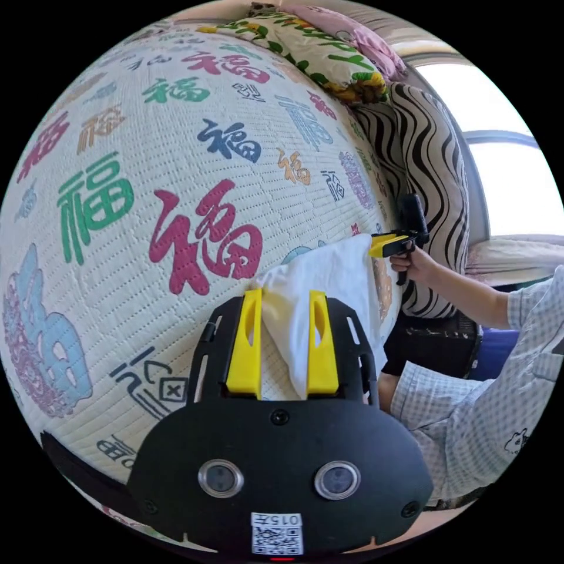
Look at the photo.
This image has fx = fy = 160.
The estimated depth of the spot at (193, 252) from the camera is 17 cm.
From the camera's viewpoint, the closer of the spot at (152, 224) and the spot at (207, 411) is the spot at (207, 411).
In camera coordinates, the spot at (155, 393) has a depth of 14 cm.
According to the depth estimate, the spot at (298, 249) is 26 cm from the camera.
